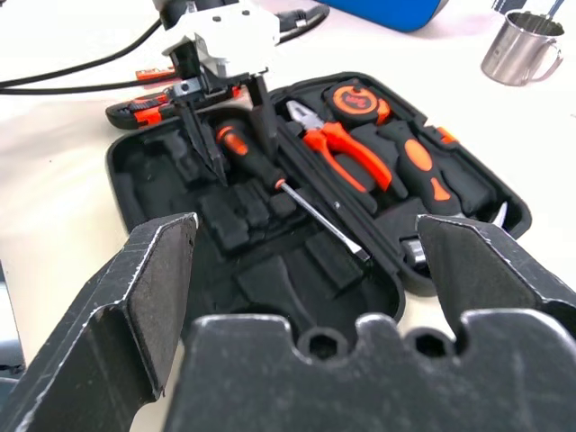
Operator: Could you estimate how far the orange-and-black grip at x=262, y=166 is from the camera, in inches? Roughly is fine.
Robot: around 12 inches
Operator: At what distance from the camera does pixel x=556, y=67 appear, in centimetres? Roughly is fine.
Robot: around 46 centimetres
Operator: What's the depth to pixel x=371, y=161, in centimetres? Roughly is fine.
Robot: around 31 centimetres
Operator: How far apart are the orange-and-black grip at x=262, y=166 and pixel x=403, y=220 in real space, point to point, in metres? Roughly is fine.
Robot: around 0.12 metres
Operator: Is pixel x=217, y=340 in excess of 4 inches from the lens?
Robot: no
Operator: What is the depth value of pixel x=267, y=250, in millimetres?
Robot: around 264 millimetres
